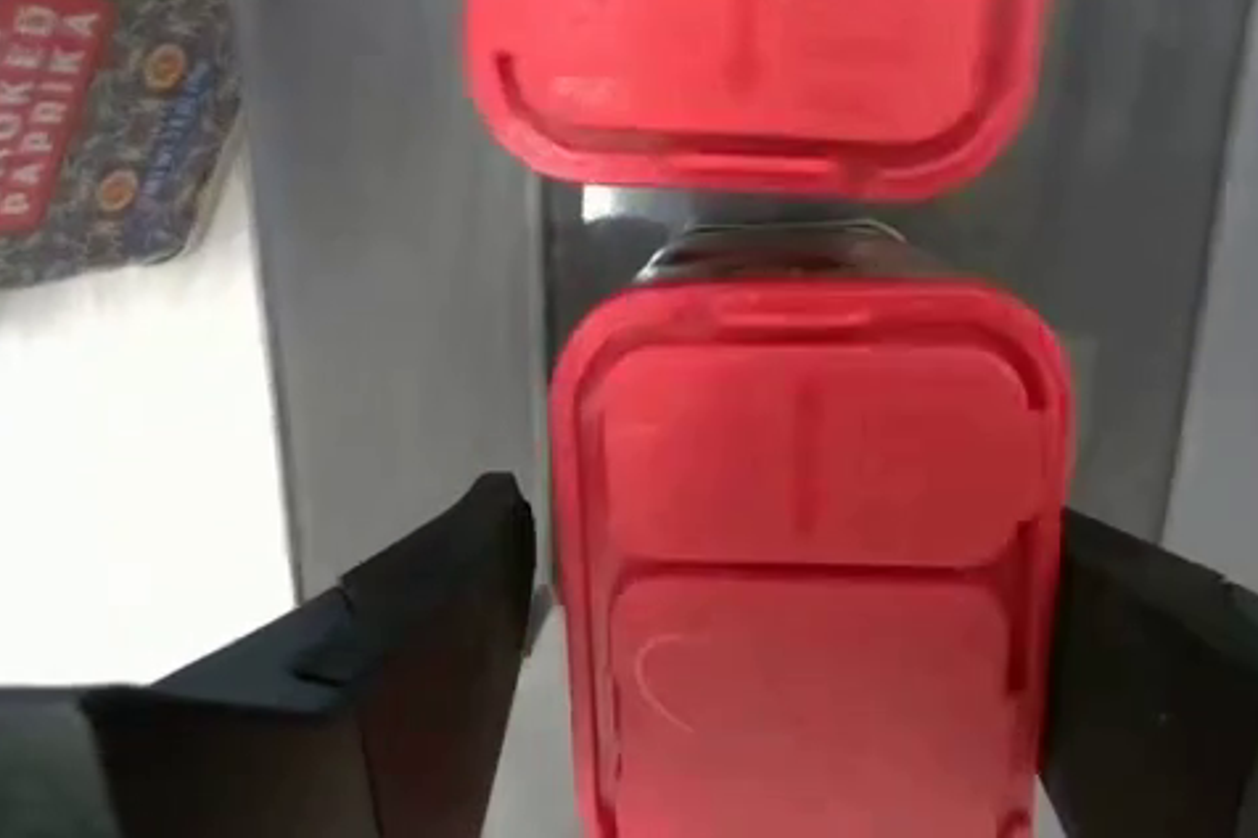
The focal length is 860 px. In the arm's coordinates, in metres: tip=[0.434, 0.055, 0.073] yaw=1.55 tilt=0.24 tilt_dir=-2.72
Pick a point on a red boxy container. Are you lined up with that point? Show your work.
Red boxy container: at (804, 548)
Where the gripper would land: (744, 523)
Offset right in the image ≈ 0.006 m
Offset up in the image ≈ 0.008 m, ignoring height (the point only appears below the landing spot because of the viewpoint)
Image right, in the arm's axes = (cos(yaw), sin(yaw)) = (cos(1.55), sin(1.55)) = (0.021, 1.000)
Image up, in the arm's axes = (-sin(yaw), cos(yaw)) = (-1.000, 0.021)
Move = offset right · image right + offset up · image up = 0.006 · (0.021, 1.000) + 0.008 · (-1.000, 0.021) = (-0.008, 0.006) m
Goal = tip + move = (0.434, 0.055) + (-0.008, 0.006) = (0.426, 0.061) m
Length of the move = √((-0.008)² + 0.006²) = 0.010 m
Lined up (within 0.02 m)? 0.010 < 0.02, so yes
